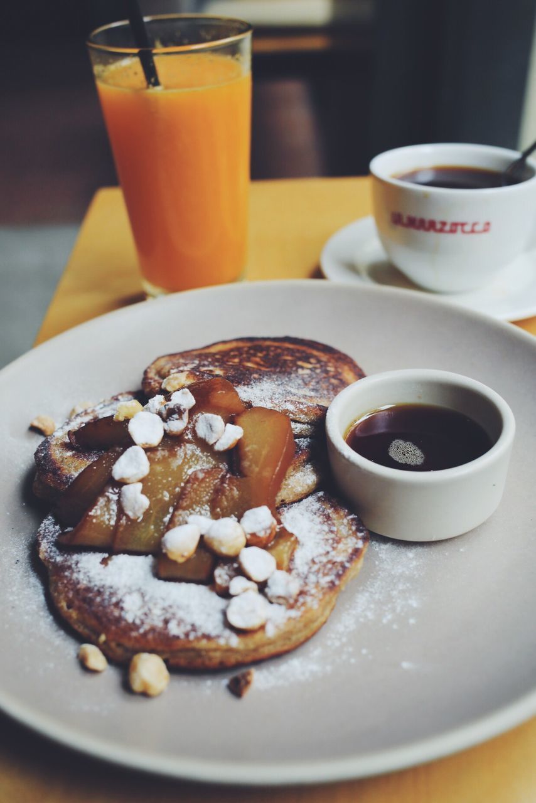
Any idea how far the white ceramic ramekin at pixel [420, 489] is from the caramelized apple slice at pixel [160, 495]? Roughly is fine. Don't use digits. Nine centimetres
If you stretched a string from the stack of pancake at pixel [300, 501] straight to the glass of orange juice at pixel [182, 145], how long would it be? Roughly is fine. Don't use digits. Twenty-one centimetres
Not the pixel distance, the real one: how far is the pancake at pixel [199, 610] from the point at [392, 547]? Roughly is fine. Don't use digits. Eight centimetres
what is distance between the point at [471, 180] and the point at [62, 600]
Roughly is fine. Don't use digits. Thirty-two centimetres
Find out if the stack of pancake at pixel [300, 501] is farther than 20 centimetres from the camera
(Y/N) Y
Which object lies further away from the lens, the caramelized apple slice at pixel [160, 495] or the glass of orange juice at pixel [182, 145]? The glass of orange juice
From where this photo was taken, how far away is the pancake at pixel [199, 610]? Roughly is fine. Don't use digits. Thirty-three centimetres
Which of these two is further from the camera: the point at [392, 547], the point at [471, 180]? The point at [471, 180]
